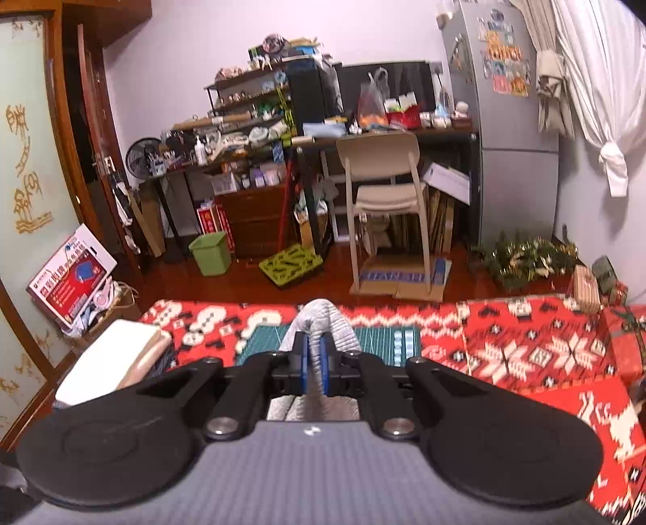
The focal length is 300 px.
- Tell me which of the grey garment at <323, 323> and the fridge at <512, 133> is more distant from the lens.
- the fridge
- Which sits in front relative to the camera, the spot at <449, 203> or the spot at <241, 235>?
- the spot at <449, 203>
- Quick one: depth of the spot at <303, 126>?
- about 150 cm
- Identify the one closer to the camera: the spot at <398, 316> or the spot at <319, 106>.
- the spot at <398, 316>
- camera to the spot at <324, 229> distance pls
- about 188 cm
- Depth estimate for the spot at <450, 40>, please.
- about 127 cm
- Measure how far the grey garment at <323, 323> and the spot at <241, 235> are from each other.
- about 193 cm
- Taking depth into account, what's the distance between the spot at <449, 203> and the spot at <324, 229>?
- about 78 cm
